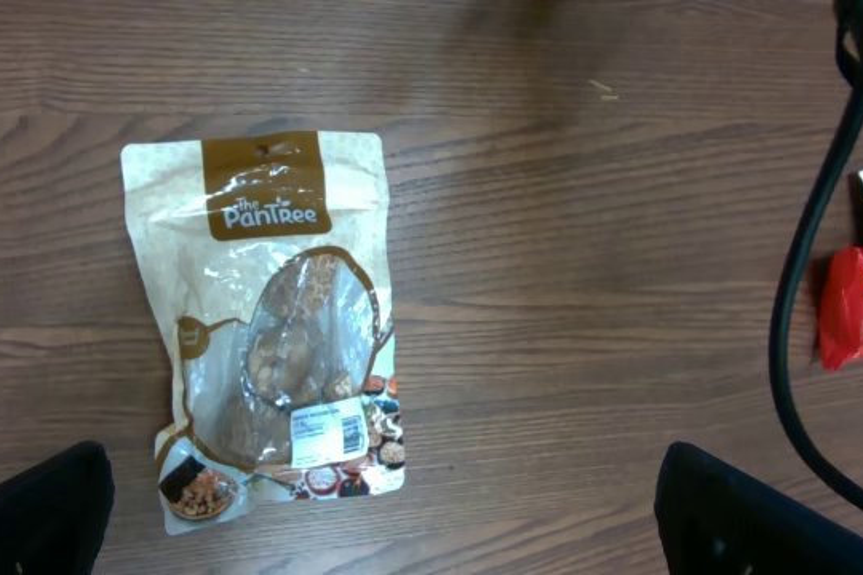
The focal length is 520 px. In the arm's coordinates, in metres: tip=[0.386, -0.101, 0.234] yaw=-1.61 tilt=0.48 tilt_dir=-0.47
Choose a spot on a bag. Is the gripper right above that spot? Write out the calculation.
Bag: pixel (258, 210)
Where the gripper would land: (296, 335)
Error right in the picture ≈ -0.023 m
Error up in the picture ≈ 0.073 m
Picture right, in the arm's axes = (cos(yaw), sin(yaw)) = (cos(-1.61), sin(-1.61)) = (-0.039, -0.999)
Picture up, in the arm's axes = (-sin(yaw), cos(yaw)) = (0.999, -0.039)
Move = error right × picture right + error up × picture up = -0.023 × (-0.039, -0.999) + 0.073 × (0.999, -0.039) = (0.074, 0.020) m
New position = tip + move = (0.386, -0.101) + (0.074, 0.020) = (0.460, -0.081) m
Distance to move = √(0.074² + 0.020²) = 0.077 m
Lined up (within 0.02 m)? 0.077 ≥ 0.02, so no
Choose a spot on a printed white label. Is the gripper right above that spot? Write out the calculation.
Printed white label: pixel (330, 425)
Where the gripper would land: (296, 335)
Error right in the picture ≈ 0.021 m
Error up in the picture ≈ -0.054 m
Picture right, in the arm's axes = (cos(yaw), sin(yaw)) = (cos(-1.61), sin(-1.61)) = (-0.039, -0.999)
Picture up, in the arm's axes = (-sin(yaw), cos(yaw)) = (0.999, -0.039)
Move = error right × picture right + error up × picture up = 0.021 × (-0.039, -0.999) + (-0.054) × (0.999, -0.039) = (-0.055, -0.019) m
New position = tip + move = (0.386, -0.101) + (-0.055, -0.019) = (0.331, -0.120) m
Distance to move = √((-0.055)² + (-0.019)²) = 0.058 m
Lined up (within 0.02 m)? 0.058 ≥ 0.02, so no
